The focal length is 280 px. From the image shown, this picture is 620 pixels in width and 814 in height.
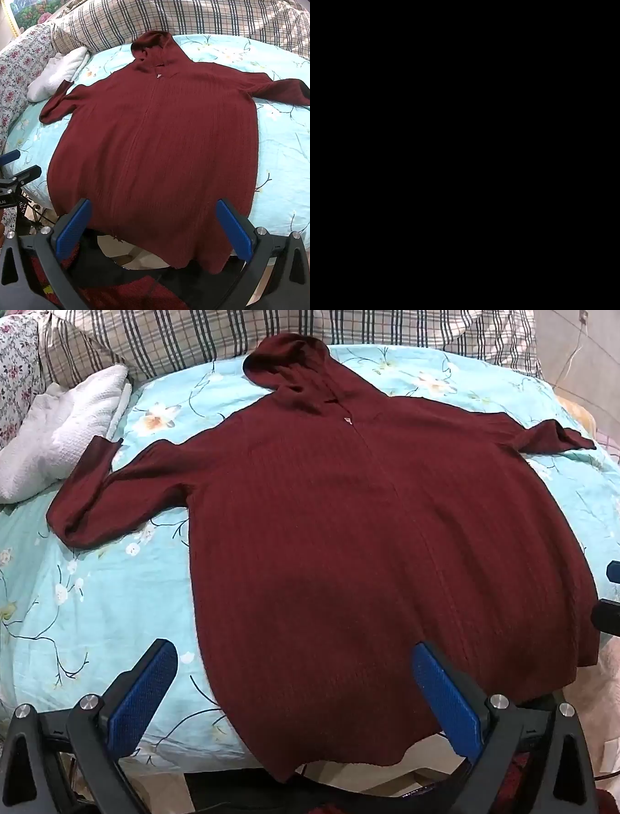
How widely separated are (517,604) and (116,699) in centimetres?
31.3

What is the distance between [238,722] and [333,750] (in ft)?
0.265

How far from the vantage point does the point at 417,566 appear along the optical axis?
0.847 feet

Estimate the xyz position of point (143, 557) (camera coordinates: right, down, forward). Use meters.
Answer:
(-0.194, -0.006, 0.289)

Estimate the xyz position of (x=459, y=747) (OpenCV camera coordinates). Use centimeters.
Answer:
(4.8, 5.8, 6.5)

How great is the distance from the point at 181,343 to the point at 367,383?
428mm

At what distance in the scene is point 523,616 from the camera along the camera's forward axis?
218mm

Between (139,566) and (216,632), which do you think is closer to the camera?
(216,632)

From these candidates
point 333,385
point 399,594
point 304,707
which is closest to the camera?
point 304,707

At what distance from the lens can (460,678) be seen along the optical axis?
8.1 cm

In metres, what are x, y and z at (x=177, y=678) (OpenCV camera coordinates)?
(-0.119, 0.106, 0.219)

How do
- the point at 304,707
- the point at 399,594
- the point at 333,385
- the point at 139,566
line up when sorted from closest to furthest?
the point at 304,707, the point at 399,594, the point at 139,566, the point at 333,385

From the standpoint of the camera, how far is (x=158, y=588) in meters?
0.267

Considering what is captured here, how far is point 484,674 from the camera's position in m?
0.204

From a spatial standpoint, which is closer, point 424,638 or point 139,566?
point 424,638

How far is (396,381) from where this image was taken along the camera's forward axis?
50.0cm

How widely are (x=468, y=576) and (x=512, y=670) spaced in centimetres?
10.6

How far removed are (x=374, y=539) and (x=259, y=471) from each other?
168mm

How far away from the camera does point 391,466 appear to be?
0.340 meters

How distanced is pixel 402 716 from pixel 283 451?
337 mm

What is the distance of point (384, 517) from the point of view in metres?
0.292

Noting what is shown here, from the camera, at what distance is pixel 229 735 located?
0.206 m

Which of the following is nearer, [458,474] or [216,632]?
[216,632]
